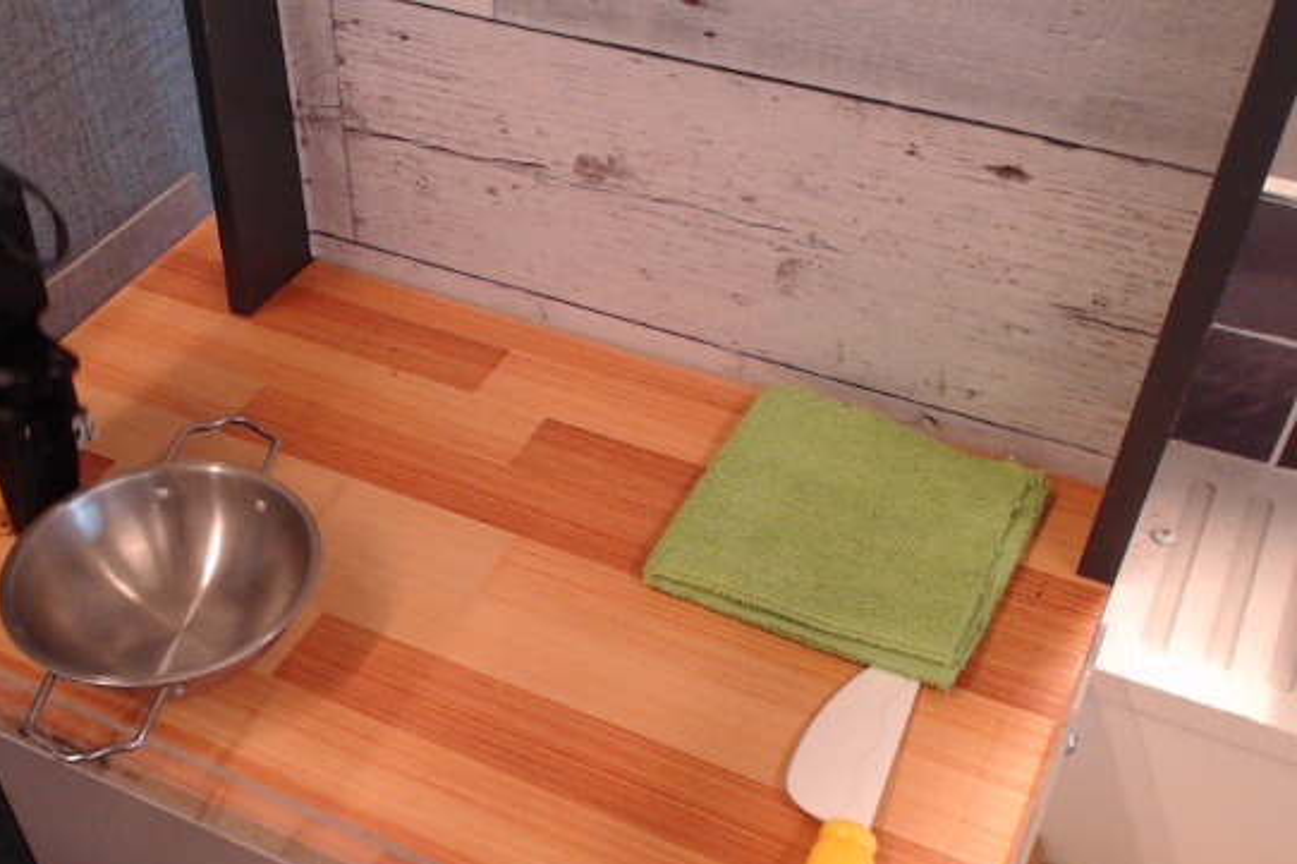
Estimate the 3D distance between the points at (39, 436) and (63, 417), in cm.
1.3
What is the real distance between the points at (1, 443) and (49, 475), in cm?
2.9
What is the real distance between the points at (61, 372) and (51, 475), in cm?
5.4
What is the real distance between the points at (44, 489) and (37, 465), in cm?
2.1
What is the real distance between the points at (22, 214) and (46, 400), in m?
0.060
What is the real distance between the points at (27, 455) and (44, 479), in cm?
2.4
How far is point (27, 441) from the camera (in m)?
0.460
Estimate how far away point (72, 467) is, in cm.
48.9
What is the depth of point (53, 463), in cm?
48.7
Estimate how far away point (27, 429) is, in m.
0.458
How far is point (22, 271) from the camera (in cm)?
47.0
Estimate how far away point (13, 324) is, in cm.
46.8
